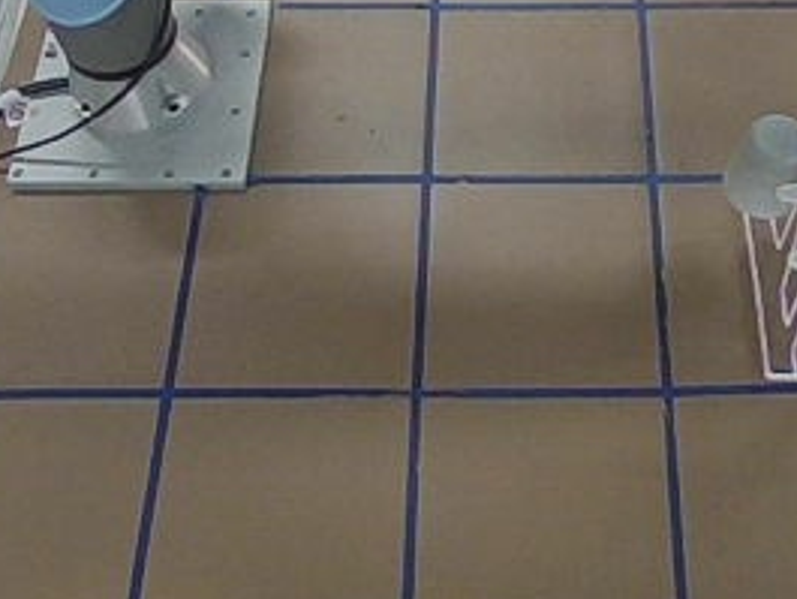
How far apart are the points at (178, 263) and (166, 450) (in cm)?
20.0
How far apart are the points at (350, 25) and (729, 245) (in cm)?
50.5
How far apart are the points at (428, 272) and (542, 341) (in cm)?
13.8
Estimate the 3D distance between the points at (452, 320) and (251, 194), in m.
0.264
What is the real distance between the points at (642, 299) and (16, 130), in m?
0.700
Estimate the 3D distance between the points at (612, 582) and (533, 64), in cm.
57.4
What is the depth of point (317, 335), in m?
1.092
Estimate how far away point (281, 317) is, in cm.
110.2
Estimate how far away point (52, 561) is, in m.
0.984
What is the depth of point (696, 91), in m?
1.227
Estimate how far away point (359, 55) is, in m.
1.261
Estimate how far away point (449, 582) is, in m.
0.974
